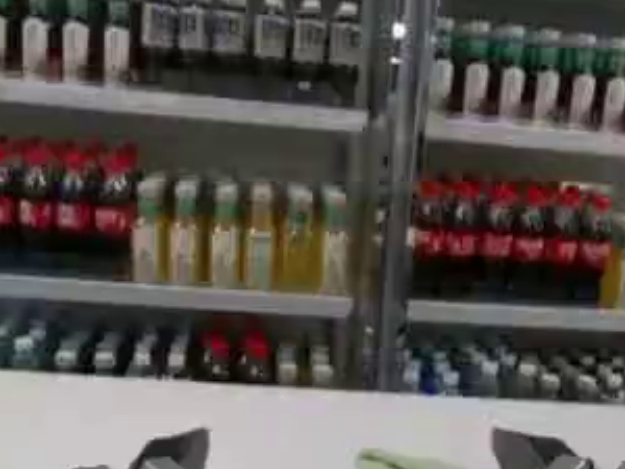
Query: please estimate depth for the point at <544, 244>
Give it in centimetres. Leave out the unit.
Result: 140.5
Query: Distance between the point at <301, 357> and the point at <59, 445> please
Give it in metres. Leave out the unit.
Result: 1.011
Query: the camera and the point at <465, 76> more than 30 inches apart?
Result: yes
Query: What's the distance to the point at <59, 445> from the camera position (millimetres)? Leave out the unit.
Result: 479
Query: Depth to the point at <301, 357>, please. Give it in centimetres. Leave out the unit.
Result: 147.1
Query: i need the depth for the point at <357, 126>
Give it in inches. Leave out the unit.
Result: 51.9
